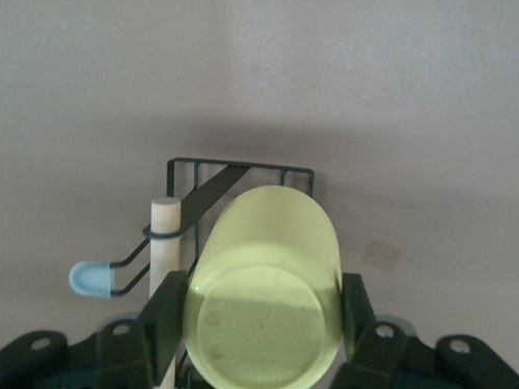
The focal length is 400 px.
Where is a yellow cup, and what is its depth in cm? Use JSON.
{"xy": [262, 300], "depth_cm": 13.7}
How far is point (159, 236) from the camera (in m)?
0.185
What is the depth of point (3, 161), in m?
0.381
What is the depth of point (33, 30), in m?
0.360
